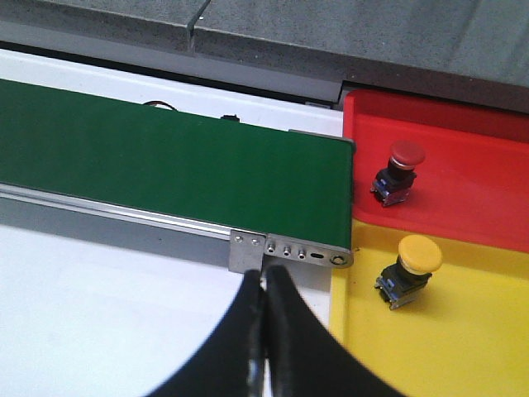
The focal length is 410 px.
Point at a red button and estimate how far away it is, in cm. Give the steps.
Location: (407, 152)
Edge pixels: (391, 151), (425, 155)
Size in pixels = √((425 - 391)² + (155 - 151)²) = 34 px
True size ≈ 3.5 cm
Depth = focal length × true size / size in pixels = 410 × 3.5 / 34 = 42.2 cm
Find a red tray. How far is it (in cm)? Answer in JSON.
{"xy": [469, 196], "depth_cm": 51.5}
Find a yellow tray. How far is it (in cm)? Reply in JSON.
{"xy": [456, 342], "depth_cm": 38.4}
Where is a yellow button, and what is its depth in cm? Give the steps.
Location: (421, 256)
Edge pixels: (399, 254), (441, 254)
Size in pixels = 441 - 399 = 42 px
True size ≈ 3.6 cm
Depth = focal length × true size / size in pixels = 410 × 3.6 / 42 = 35.1 cm
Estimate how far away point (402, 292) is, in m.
0.378
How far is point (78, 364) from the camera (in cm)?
34.6
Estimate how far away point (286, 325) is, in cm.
8.2
